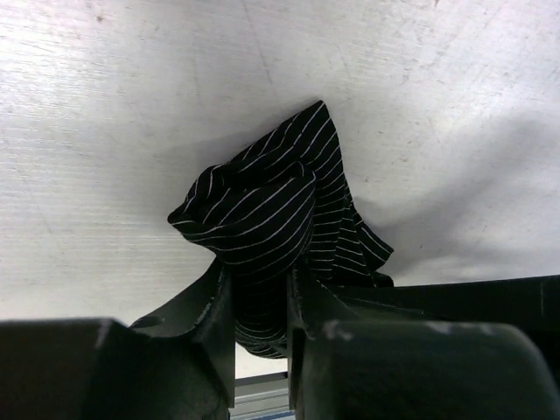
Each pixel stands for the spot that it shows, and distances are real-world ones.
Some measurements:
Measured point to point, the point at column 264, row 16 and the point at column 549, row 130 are 15.9 cm apart.
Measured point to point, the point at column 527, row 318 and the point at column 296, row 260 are 9.1 cm apart.
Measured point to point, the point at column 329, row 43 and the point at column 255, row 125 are 3.8 cm apart.
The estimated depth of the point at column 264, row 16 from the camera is 10.5 cm.
